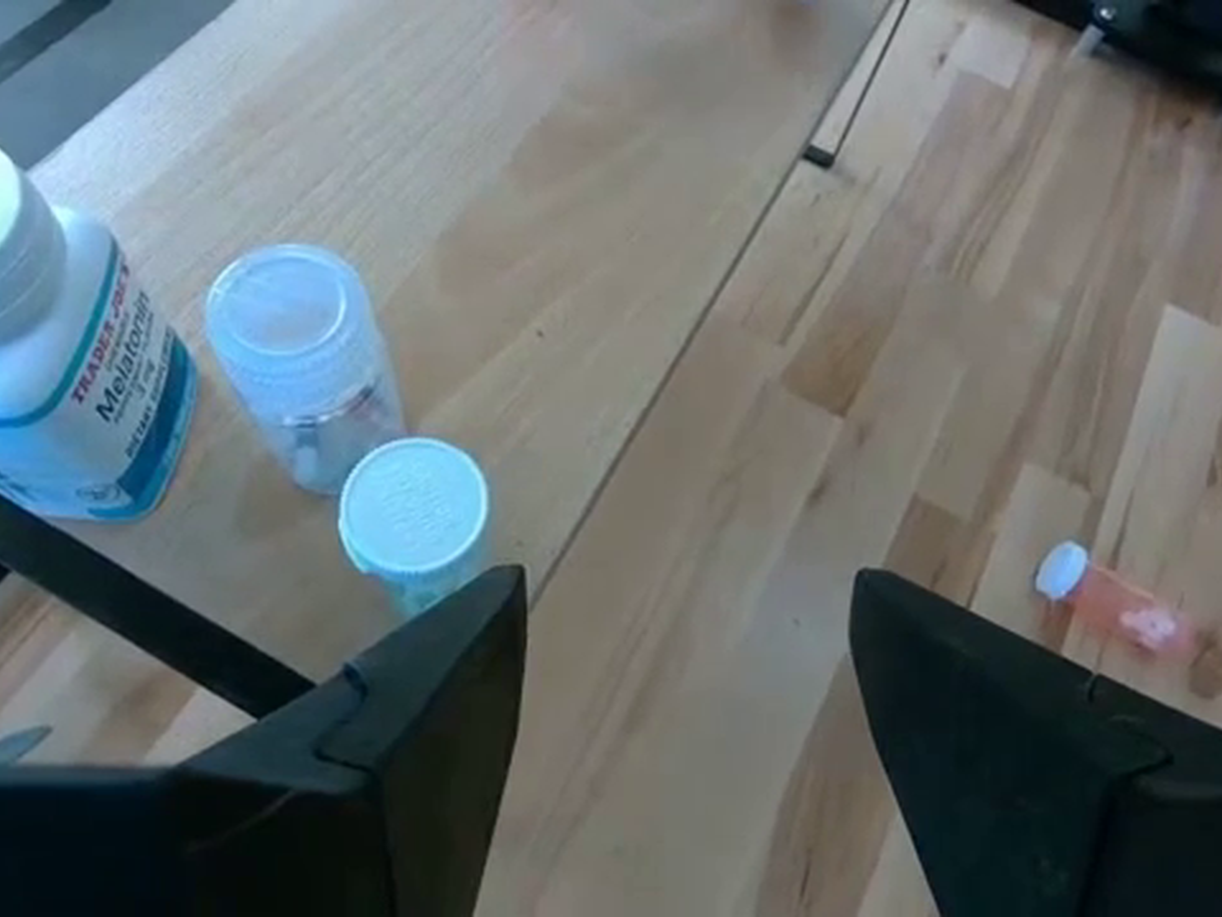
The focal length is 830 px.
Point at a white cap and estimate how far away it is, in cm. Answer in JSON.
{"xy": [416, 485], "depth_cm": 14.9}
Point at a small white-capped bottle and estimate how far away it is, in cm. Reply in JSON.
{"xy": [16, 357], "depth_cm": 14.9}
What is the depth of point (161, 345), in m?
0.194
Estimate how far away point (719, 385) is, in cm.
40.8
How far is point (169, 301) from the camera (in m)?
0.229
